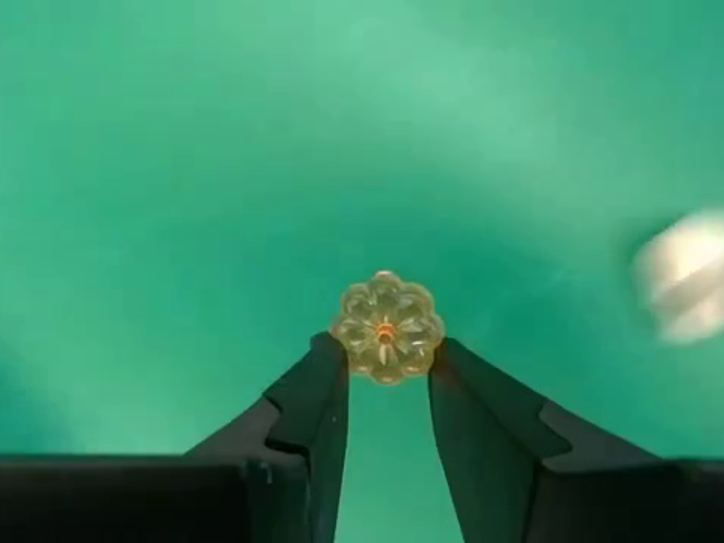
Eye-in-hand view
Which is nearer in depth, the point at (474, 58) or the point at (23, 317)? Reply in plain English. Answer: The point at (474, 58), I think.
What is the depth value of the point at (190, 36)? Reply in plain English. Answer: I'd say 16.3 centimetres.
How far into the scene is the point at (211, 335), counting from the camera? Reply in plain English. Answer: Depth: 17.6 centimetres.
